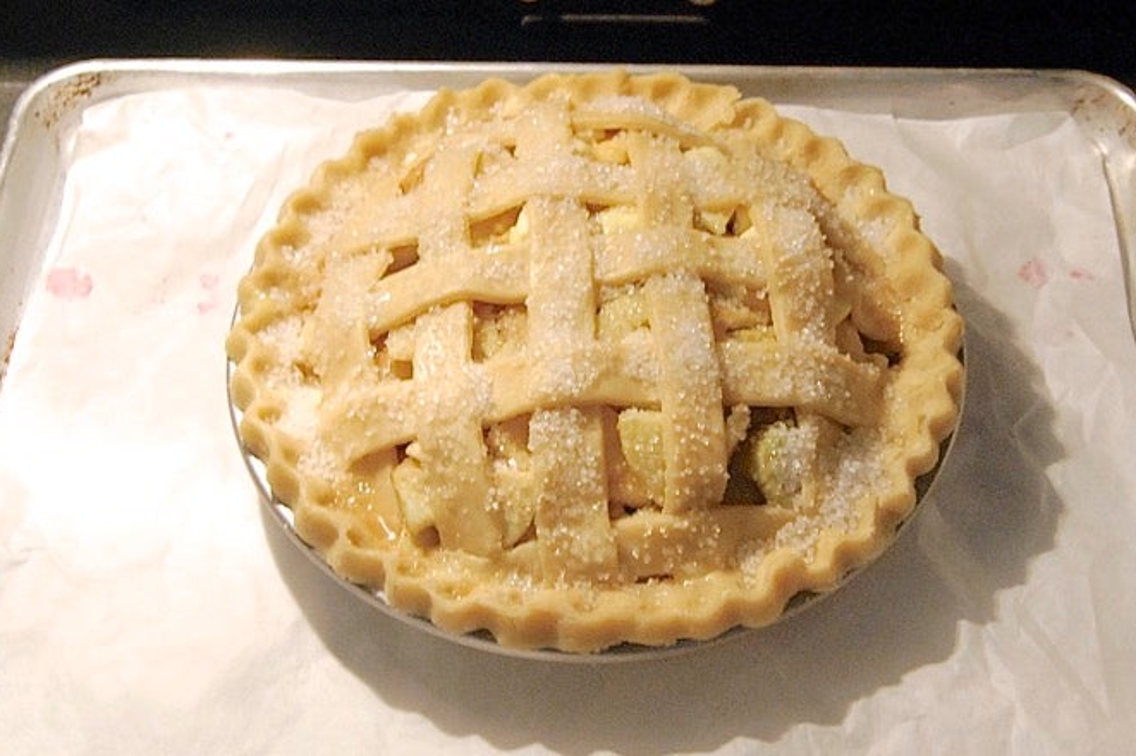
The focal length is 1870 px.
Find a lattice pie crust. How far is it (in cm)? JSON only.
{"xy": [592, 363], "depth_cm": 57.7}
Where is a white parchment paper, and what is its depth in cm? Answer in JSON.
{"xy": [401, 720], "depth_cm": 59.0}
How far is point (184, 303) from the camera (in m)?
0.693
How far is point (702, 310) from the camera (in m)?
0.589
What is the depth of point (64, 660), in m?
0.604
